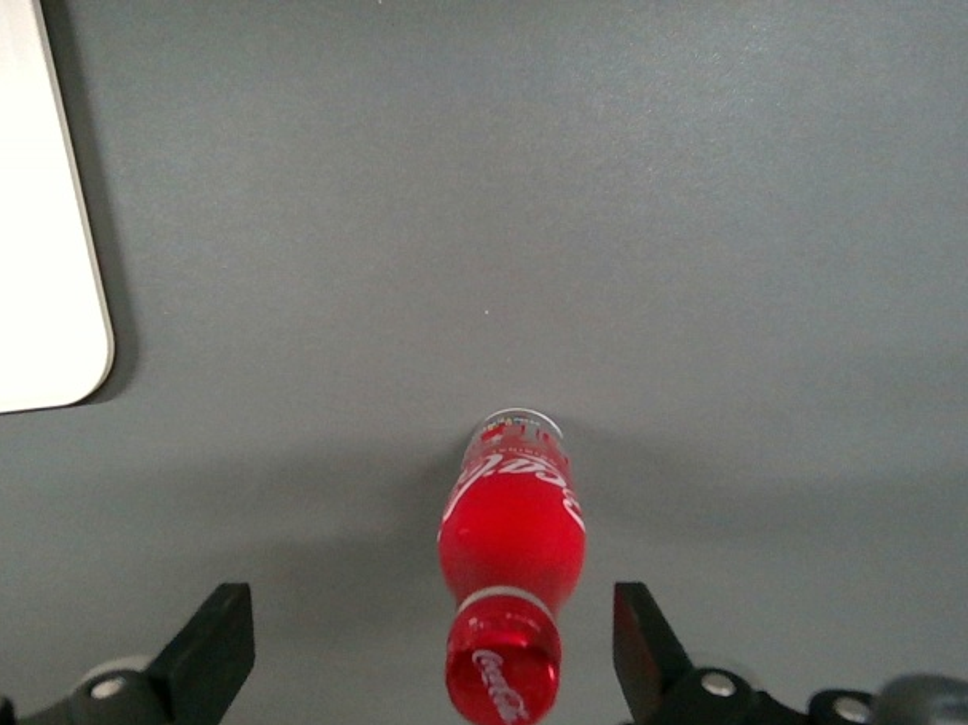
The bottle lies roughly 38 millimetres from the fingertips.
